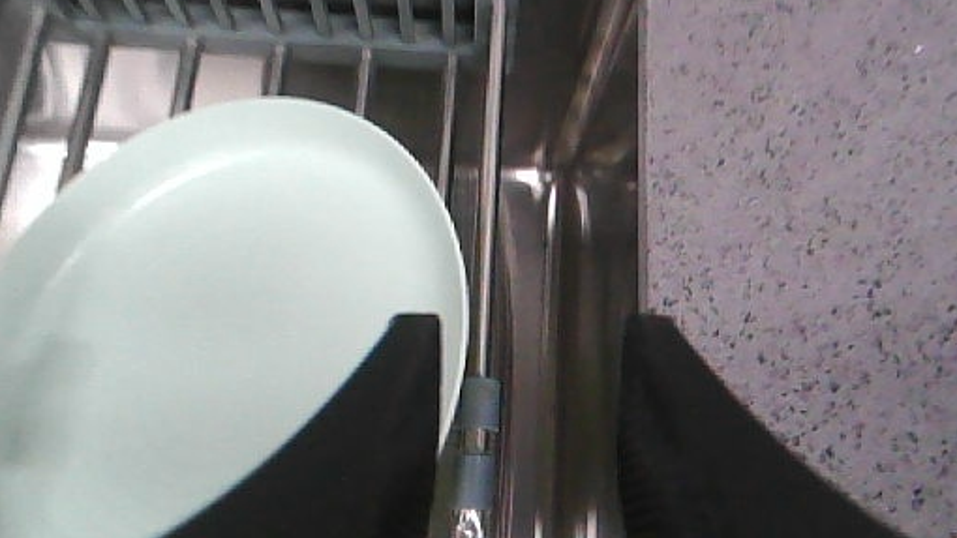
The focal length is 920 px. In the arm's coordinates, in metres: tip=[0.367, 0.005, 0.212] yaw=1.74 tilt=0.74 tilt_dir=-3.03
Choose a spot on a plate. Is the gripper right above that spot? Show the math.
Plate: pixel (205, 283)
Going straight down, the gripper lands at: (491, 457)
Gap right in the picture ≈ -0.100 m
Gap up in the picture ≈ 0.059 m
Picture right, in the arm's axes = (cos(yaw), sin(yaw)) = (cos(1.74), sin(1.74)) = (-0.168, 0.986)
Picture up, in the arm's axes = (-sin(yaw), cos(yaw)) = (-0.986, -0.168)
Move = gap right * picture right + gap up * picture up = -0.100 * (-0.168, 0.986) + 0.059 * (-0.986, -0.168) = (-0.041, -0.109) m
Target = tip + move = (0.367, 0.005) + (-0.041, -0.109) = (0.326, -0.104) m
Length of the move = sqrt((-0.041)^2 + (-0.109)^2) = 0.116 m
Lined up (within 0.02 m)? 0.116 >= 0.02, so no
